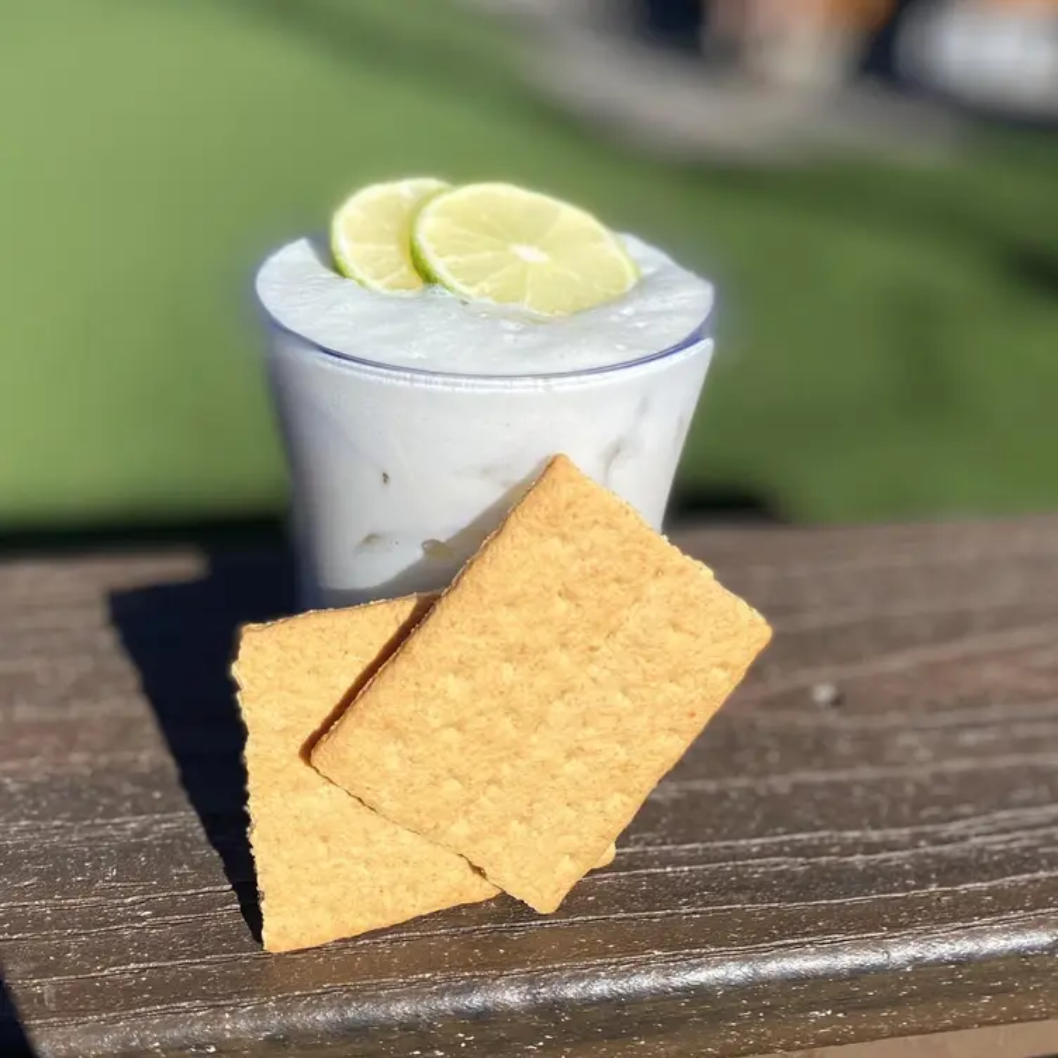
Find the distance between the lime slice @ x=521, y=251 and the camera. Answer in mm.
Depth: 377 mm.
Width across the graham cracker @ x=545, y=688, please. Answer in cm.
Close to 5.2 cm.
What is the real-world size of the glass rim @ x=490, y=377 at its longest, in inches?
Looks like 3.2 in.
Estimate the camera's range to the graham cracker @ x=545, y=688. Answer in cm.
I'd say 35.5 cm.
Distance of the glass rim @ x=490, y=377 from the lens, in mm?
Somewhere near 345 mm.
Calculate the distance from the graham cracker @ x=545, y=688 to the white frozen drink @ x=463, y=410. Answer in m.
roughly 0.053 m
